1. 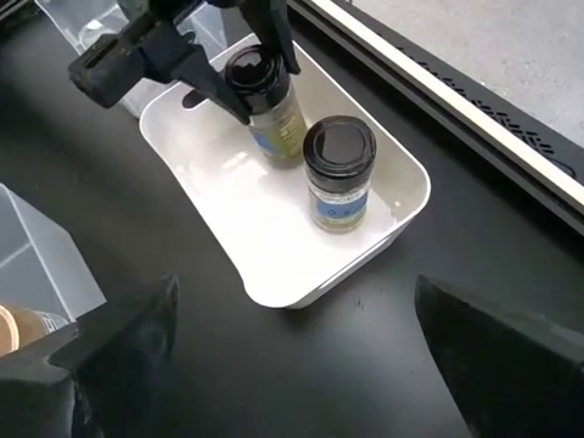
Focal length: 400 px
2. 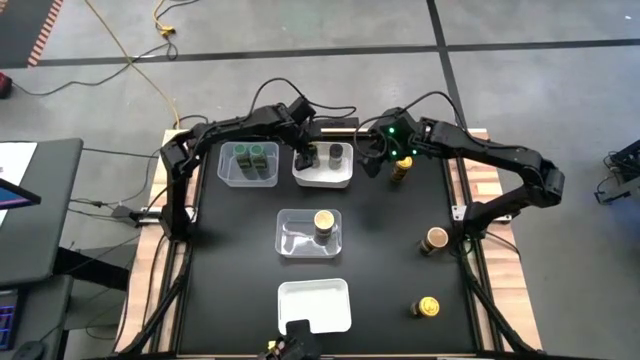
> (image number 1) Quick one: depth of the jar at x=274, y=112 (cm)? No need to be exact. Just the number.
28
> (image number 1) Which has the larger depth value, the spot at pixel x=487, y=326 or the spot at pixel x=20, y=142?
spot at pixel x=20, y=142
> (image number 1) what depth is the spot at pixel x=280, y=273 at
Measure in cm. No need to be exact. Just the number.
32
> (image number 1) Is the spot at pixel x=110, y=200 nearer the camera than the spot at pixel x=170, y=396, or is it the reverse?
spot at pixel x=170, y=396
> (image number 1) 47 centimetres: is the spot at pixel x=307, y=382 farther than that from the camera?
no
